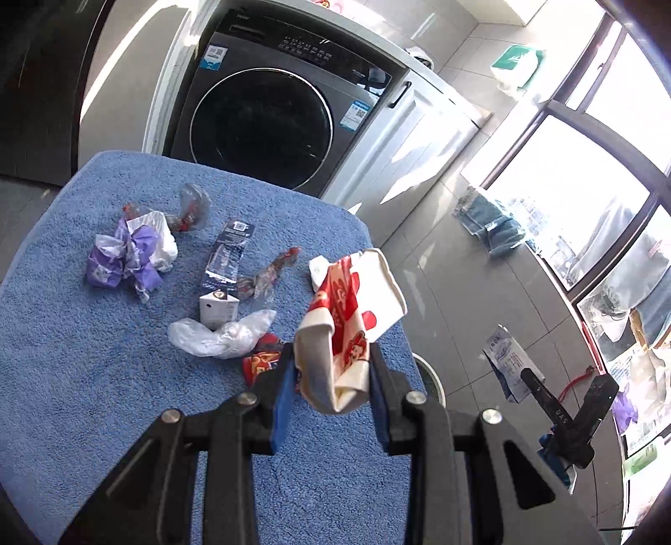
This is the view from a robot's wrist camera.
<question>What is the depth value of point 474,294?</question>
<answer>Approximately 75.5 centimetres.</answer>
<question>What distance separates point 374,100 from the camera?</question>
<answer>Approximately 69.4 centimetres.</answer>
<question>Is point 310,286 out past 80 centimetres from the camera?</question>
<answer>No.</answer>
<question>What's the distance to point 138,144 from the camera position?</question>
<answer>Approximately 57.4 centimetres.</answer>
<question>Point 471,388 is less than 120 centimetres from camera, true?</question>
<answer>Yes.</answer>
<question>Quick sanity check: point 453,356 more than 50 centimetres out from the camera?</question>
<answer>Yes.</answer>
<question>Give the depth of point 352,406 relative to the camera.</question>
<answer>Approximately 9.9 centimetres.</answer>
